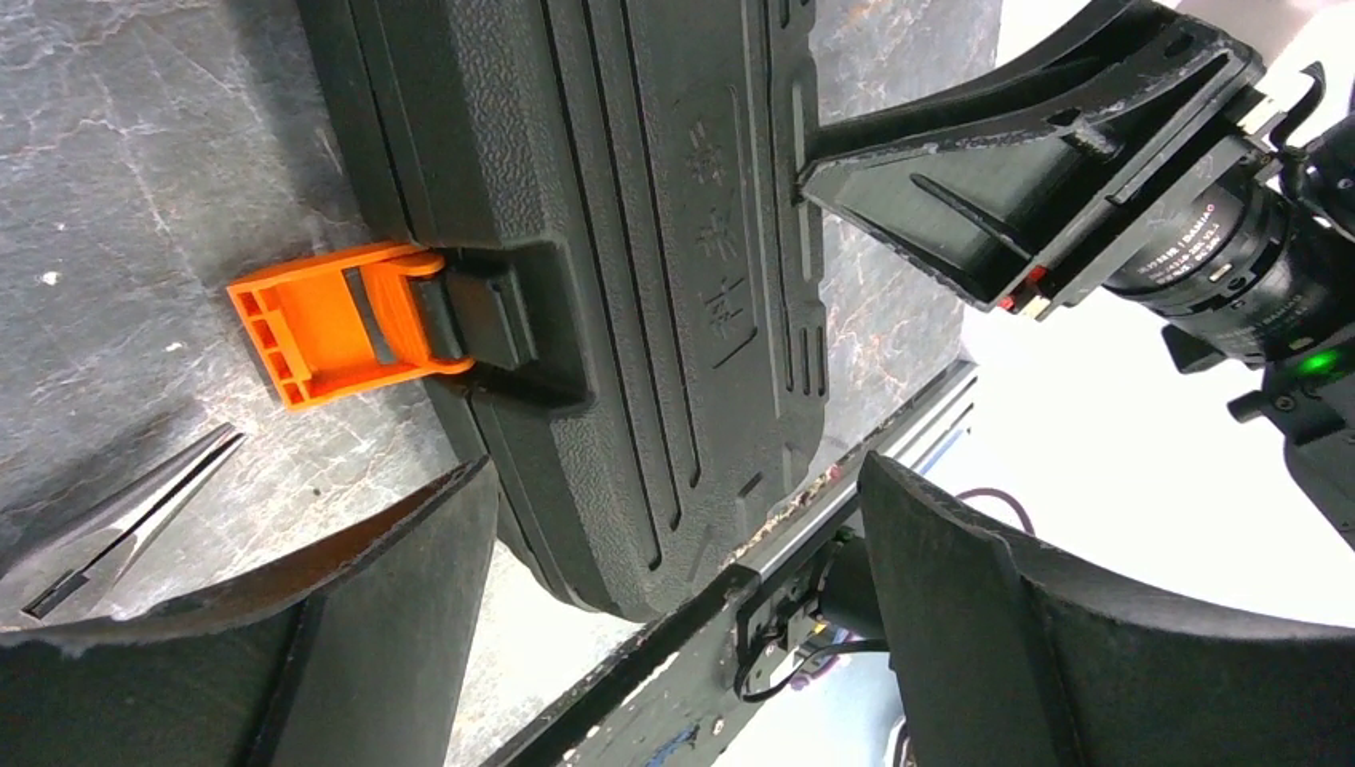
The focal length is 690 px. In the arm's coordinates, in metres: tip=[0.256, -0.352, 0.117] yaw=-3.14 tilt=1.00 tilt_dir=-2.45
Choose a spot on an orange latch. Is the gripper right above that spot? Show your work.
Orange latch: pixel (326, 307)
Going straight down, the gripper lands at: (530, 418)
Error right in the picture ~ -0.029 m
Error up in the picture ~ 0.028 m
Picture right, in the arm's axes = (cos(yaw), sin(yaw)) = (cos(-3.14), sin(-3.14)) = (-1.000, -0.002)
Picture up, in the arm's axes = (-sin(yaw), cos(yaw)) = (0.002, -1.000)
Move = error right * picture right + error up * picture up = -0.029 * (-1.000, -0.002) + 0.028 * (0.002, -1.000) = (0.029, -0.028) m
New position = tip + move = (0.256, -0.352) + (0.029, -0.028) = (0.285, -0.380) m
Length of the move = sqrt(0.029**2 + (-0.028)**2) = 0.040 m
Lined up (within 0.02 m)? 0.040 >= 0.02, so no
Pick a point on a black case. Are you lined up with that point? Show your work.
Black case: pixel (571, 131)
Going straight down, the gripper lands at: (530, 418)
Error right in the picture ~ 0.007 m
Error up in the picture ~ 0.070 m
Picture right, in the arm's axes = (cos(yaw), sin(yaw)) = (cos(-3.14), sin(-3.14)) = (-1.000, -0.002)
Picture up, in the arm's axes = (-sin(yaw), cos(yaw)) = (0.002, -1.000)
Move = error right * picture right + error up * picture up = 0.007 * (-1.000, -0.002) + 0.070 * (0.002, -1.000) = (-0.007, -0.070) m
New position = tip + move = (0.256, -0.352) + (-0.007, -0.070) = (0.249, -0.422) m
Length of the move = sqrt((-0.007)**2 + (-0.070)**2) = 0.070 m
Lined up (within 0.02 m)? 0.070 >= 0.02, so no
